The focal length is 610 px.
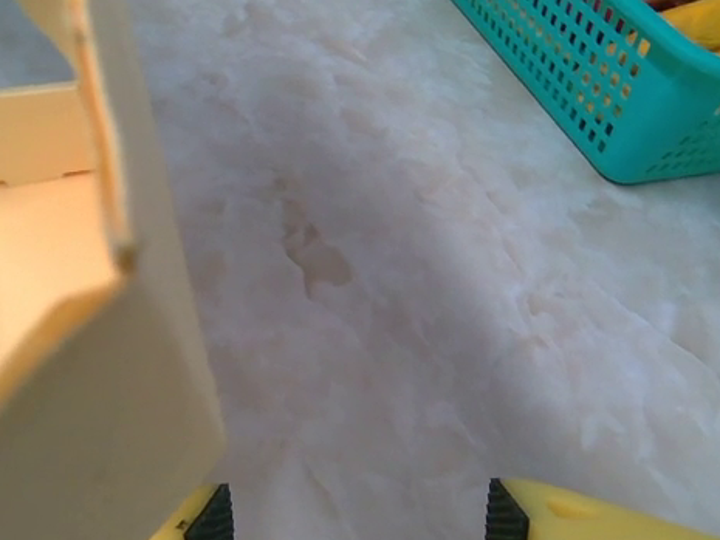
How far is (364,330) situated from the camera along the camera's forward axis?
0.890 ft

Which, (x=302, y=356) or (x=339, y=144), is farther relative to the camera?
(x=339, y=144)

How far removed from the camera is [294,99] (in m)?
0.37

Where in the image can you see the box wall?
[33,370]

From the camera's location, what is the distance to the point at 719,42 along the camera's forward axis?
0.41 m

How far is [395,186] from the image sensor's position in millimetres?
338

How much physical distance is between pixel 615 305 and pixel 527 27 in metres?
0.20

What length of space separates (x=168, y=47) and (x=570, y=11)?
0.25 m

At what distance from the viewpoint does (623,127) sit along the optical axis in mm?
348

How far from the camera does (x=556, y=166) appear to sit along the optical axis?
382 millimetres

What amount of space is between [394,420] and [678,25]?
0.33 m

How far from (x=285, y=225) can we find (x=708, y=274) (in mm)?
241

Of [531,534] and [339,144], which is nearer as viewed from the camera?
[531,534]

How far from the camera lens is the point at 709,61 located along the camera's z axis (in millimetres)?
277

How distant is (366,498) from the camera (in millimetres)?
222

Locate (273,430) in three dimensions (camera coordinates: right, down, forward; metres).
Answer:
(-0.033, 0.062, 0.232)

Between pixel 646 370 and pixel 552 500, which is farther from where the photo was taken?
pixel 646 370

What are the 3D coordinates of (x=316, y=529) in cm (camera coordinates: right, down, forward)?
(-1.5, 9.1, 21.1)
